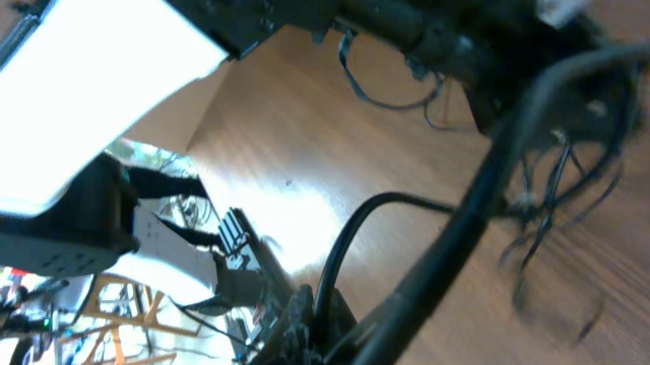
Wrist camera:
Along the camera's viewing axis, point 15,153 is 17cm out.
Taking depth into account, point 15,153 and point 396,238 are 40cm apart.
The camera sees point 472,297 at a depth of 38cm.
